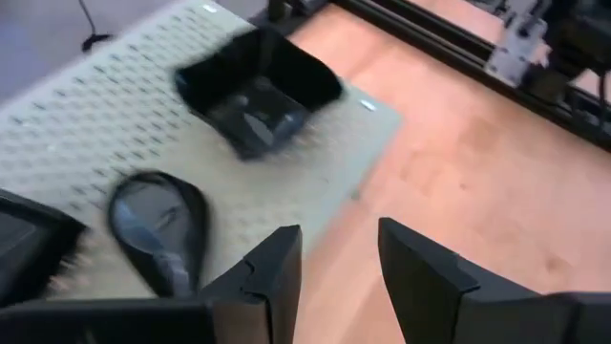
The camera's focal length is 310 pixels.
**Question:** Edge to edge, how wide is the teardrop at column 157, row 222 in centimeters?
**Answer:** 5.0 centimetres.

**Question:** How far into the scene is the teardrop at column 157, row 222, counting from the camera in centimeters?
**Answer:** 16.9 centimetres.

